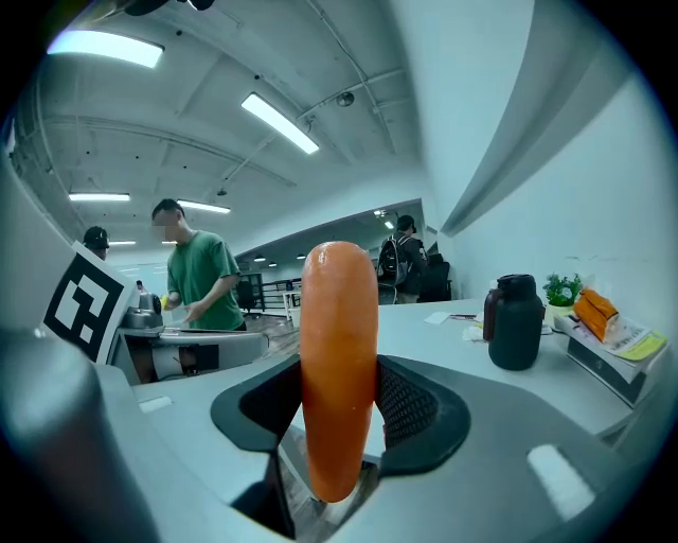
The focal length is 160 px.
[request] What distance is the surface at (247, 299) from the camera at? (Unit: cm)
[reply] 421.3 cm
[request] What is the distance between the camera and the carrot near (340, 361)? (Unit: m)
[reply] 0.076 m
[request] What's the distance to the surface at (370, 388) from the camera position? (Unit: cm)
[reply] 7.9 cm
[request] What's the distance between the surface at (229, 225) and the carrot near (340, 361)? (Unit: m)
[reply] 6.077 m
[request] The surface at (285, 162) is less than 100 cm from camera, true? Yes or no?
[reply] no
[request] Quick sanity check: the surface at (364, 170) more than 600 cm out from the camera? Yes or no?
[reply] no
